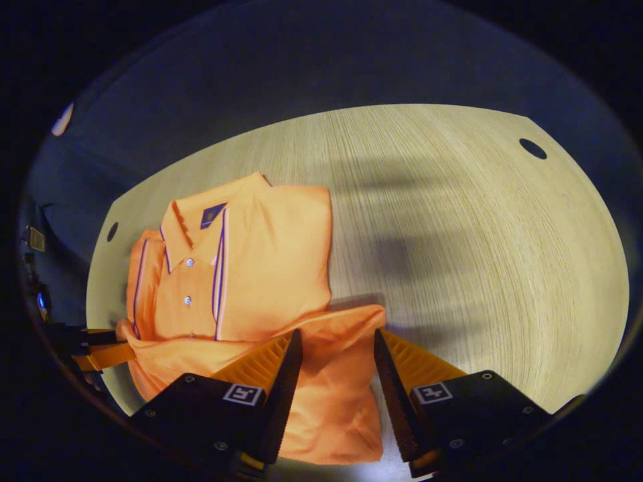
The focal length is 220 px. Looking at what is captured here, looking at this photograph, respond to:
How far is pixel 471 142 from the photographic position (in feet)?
0.649

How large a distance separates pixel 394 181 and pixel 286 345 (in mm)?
181

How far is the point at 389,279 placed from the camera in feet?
0.487

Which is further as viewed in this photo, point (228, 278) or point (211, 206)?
point (211, 206)

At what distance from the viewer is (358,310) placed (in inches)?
5.31

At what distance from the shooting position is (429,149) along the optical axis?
203 mm

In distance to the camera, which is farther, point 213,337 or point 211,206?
point 211,206

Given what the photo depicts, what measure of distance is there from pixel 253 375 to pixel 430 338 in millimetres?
116

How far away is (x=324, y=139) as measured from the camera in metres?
0.246

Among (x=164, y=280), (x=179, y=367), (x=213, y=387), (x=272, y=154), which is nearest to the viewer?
(x=213, y=387)

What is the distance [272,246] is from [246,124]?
27.2 centimetres

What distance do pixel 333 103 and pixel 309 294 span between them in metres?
0.309

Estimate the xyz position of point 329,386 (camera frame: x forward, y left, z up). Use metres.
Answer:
(0.114, -0.004, -0.112)

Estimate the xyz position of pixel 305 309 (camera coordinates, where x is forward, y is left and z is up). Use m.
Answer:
(0.141, 0.012, -0.053)

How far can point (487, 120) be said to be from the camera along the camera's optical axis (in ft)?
0.712

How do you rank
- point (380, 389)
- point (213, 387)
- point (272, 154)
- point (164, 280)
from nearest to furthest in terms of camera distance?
point (213, 387) → point (380, 389) → point (164, 280) → point (272, 154)

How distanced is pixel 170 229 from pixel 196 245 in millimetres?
62

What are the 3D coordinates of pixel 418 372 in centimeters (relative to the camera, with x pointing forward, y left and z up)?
(7.8, -4.7, -7.3)

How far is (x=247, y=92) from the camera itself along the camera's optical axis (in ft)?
0.739

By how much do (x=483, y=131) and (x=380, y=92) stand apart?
168 millimetres

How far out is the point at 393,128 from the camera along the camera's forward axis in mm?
233

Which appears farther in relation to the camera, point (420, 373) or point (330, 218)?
point (330, 218)

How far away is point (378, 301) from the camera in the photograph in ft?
0.468
